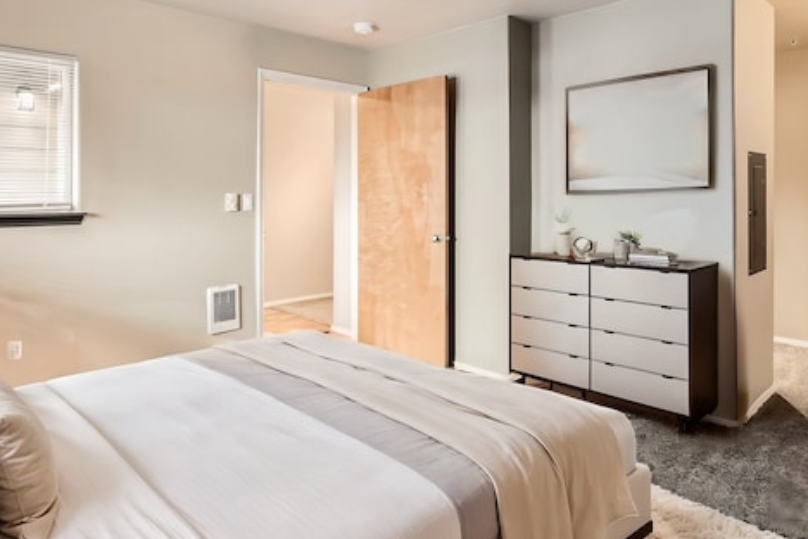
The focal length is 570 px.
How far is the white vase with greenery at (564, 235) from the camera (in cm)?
388.5
